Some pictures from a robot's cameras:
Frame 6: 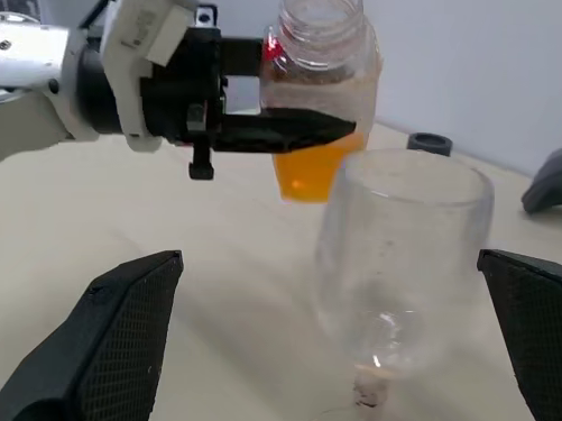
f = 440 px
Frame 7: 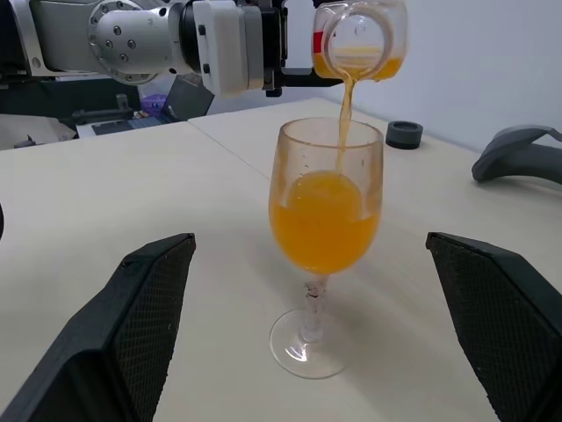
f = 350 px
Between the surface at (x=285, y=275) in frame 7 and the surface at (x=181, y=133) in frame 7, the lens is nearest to the surface at (x=285, y=275) in frame 7.
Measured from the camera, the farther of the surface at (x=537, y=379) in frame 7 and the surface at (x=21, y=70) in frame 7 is the surface at (x=21, y=70) in frame 7.
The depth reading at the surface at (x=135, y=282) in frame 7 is 7 cm.
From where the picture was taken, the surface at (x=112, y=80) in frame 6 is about 19 cm away.
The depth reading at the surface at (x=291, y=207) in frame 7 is 20 cm.
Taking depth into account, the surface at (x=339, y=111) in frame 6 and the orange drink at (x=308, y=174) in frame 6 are 4 cm apart.
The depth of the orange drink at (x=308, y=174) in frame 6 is 25 cm.
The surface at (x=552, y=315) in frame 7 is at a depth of 6 cm.
